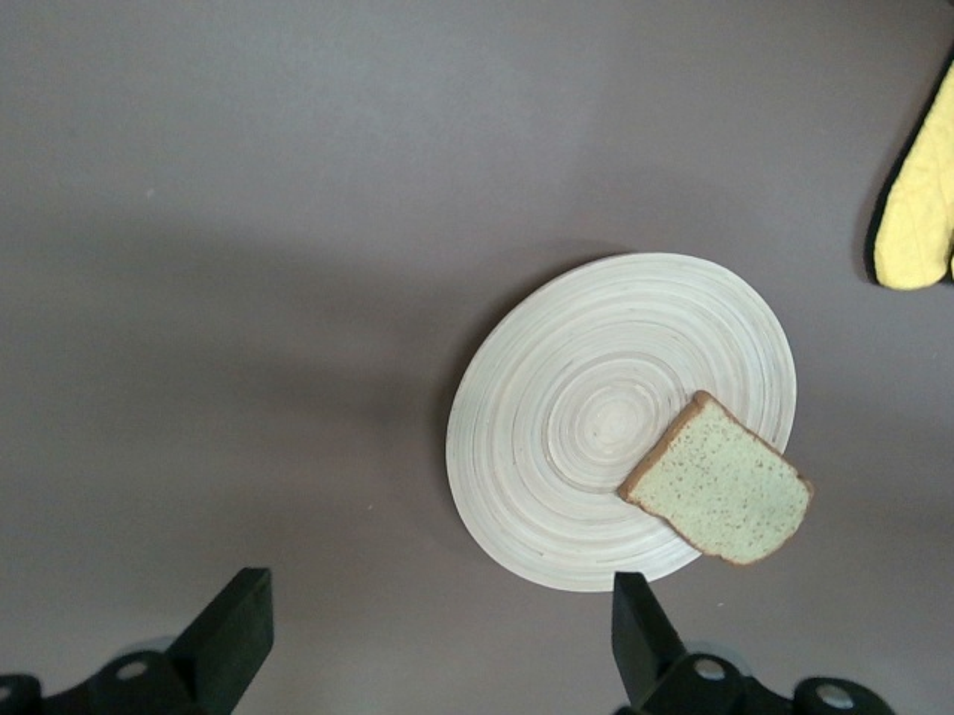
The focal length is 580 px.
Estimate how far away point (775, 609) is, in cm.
62.3
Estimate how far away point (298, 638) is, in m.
0.50
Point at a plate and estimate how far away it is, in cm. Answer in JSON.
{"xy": [582, 434], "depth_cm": 48.9}
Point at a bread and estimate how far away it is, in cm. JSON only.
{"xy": [717, 478], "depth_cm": 48.8}
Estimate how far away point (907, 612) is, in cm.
67.4
